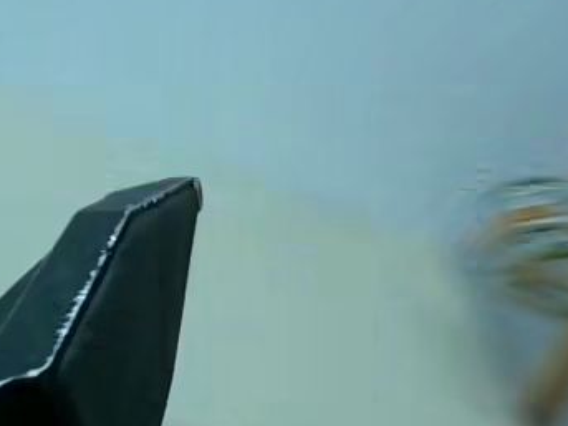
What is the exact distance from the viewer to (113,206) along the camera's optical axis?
0.272 ft

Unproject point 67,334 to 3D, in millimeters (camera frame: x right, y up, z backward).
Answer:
(-20, -11, -64)

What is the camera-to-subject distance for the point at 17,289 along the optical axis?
0.235 feet

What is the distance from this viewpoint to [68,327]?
0.213 feet

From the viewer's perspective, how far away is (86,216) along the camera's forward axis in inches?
3.20

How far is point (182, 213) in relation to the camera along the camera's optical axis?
99 mm

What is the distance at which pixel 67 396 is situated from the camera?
6.3 cm

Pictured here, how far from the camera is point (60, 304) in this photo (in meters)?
0.067

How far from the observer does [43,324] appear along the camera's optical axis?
0.216 ft

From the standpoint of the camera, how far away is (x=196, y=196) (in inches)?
4.20
